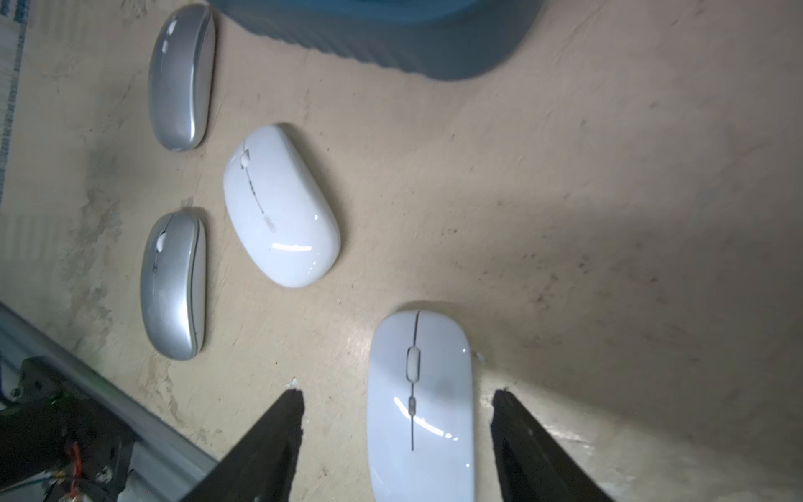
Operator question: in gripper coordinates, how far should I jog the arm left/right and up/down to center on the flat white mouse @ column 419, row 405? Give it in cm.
1.0 cm right and 3.9 cm down

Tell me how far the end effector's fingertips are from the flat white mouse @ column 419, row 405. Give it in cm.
Around 5.0 cm

